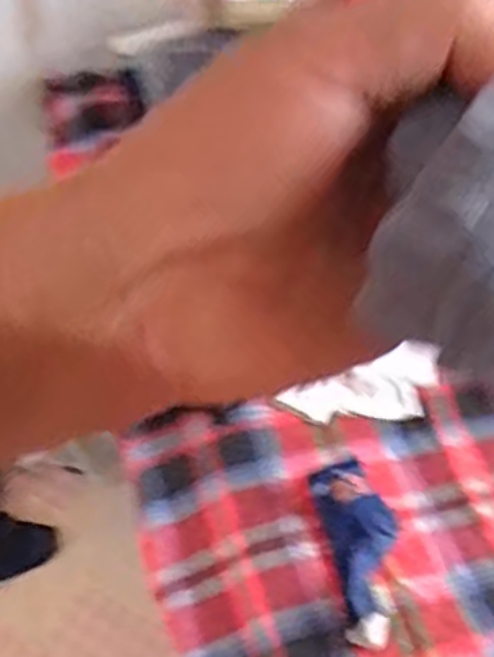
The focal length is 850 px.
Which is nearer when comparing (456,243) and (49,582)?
(456,243)

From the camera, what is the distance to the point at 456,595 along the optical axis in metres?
0.808

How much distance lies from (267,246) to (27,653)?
4.227 feet

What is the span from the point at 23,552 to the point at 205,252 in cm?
133.7

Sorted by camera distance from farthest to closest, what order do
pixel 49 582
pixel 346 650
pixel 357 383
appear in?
pixel 49 582 → pixel 357 383 → pixel 346 650

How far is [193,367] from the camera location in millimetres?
188

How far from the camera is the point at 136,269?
175 mm

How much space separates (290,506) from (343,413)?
0.138 meters

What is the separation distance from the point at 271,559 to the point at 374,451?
17.9cm

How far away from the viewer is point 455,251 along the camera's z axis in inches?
5.85

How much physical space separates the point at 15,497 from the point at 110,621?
27.1 cm

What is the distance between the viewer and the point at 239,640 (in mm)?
782

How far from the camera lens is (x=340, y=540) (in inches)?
32.57

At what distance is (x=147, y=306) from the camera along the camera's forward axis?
17.9cm

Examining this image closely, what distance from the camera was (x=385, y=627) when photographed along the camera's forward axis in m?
0.760

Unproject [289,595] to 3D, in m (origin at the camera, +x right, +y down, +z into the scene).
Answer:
(0.041, 0.258, 0.807)

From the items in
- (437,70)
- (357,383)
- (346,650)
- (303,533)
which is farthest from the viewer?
(357,383)

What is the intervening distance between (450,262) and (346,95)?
4.2 cm

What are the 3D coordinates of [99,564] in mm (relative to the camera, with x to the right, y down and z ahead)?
(-240, 384, 1376)

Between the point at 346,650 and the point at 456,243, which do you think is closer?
the point at 456,243

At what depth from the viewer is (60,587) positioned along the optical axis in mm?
1365

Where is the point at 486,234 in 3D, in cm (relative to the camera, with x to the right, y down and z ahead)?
(4.1, -1.6, 14.7)

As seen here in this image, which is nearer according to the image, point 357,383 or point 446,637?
point 446,637
